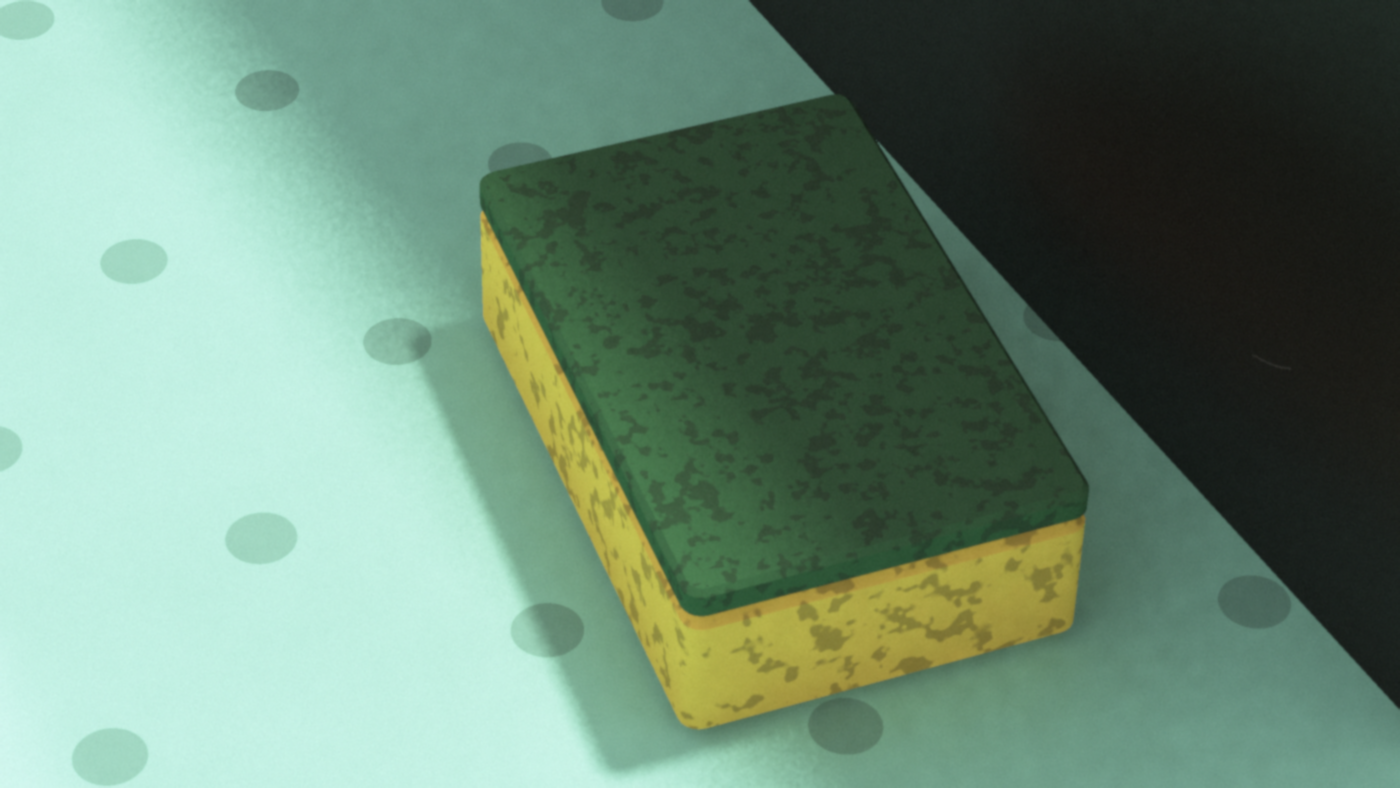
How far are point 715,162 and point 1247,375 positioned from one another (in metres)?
0.097

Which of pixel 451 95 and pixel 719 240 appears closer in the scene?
pixel 719 240

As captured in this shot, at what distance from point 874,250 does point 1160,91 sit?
0.182ft

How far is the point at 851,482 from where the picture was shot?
602 mm

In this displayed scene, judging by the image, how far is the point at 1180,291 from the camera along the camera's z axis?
63.1cm

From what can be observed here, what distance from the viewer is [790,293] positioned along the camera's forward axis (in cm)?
63.3

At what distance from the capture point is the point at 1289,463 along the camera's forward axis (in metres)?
0.618

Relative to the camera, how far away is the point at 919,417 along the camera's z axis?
0.613 m

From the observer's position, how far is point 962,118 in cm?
67.7

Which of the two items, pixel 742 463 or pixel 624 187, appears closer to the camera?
pixel 742 463

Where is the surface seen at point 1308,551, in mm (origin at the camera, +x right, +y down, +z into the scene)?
(95, 25, 623)

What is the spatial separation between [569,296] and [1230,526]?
113 millimetres

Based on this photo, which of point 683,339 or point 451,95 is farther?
point 451,95

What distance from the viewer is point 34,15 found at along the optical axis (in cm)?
73.1

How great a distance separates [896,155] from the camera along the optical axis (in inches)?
27.75

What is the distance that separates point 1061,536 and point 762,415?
50 millimetres

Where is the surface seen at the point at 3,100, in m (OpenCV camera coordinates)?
(-0.125, -0.053, 0.714)

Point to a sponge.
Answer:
(778,409)
